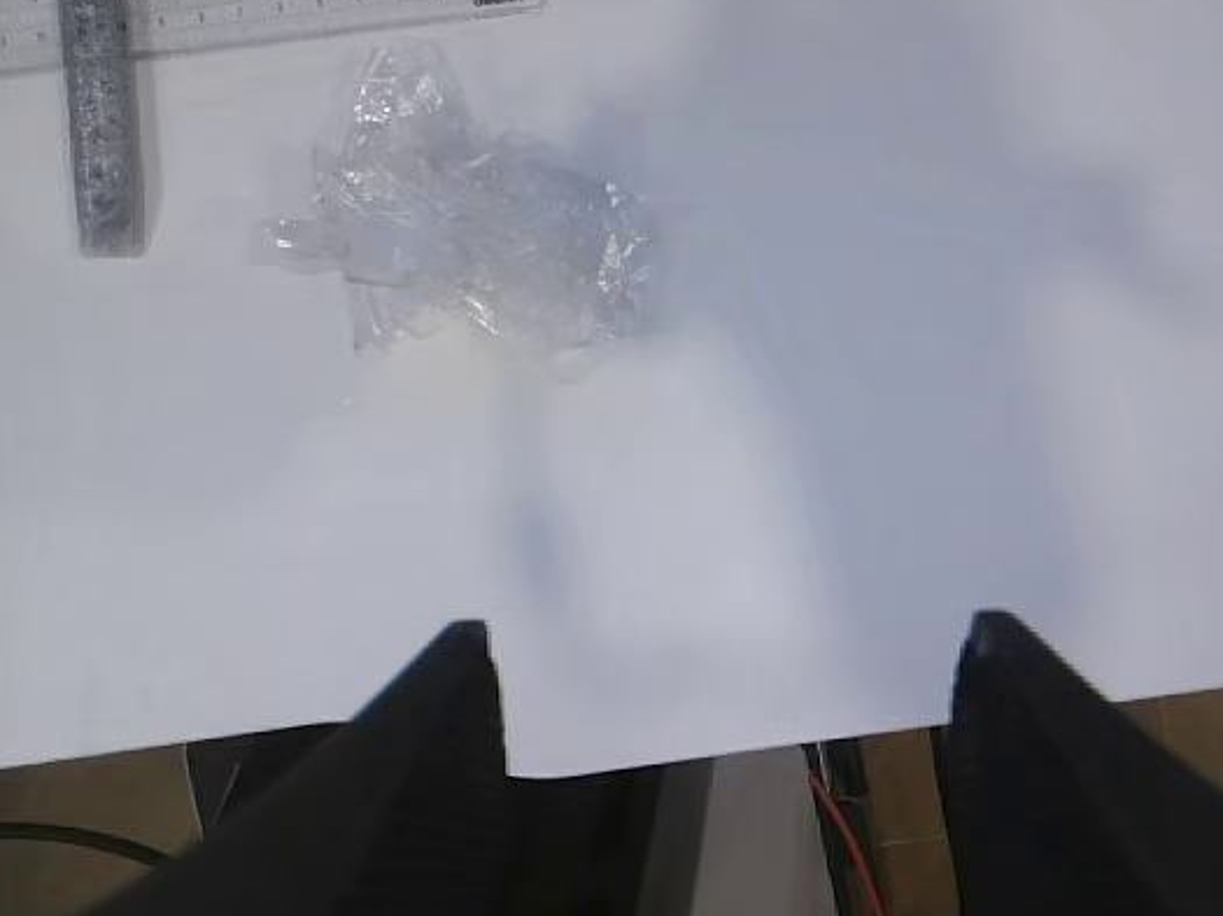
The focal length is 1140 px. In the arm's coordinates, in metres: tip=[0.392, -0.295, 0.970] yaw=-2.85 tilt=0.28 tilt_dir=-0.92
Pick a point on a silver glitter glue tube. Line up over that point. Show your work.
Silver glitter glue tube: at (112, 154)
Going straight down, the gripper lands at: (774, 387)
Gap right in the image ≈ -0.173 m
Gap up in the image ≈ 0.060 m
Image right, in the arm's axes = (cos(yaw), sin(yaw)) = (cos(-2.85), sin(-2.85)) = (-0.958, -0.287)
Image up, in the arm's axes = (-sin(yaw), cos(yaw)) = (0.287, -0.958)
Move = gap right · image right + gap up · image up = -0.173 · (-0.958, -0.287) + 0.060 · (0.287, -0.958) = (0.183, -0.008) m
Goal = tip + move = (0.392, -0.295) + (0.183, -0.008) = (0.575, -0.303) m
Length of the move = √(0.183² + (-0.008)²) = 0.183 m
Already lined up (within 0.02 m)? 0.183 ≥ 0.02, so no
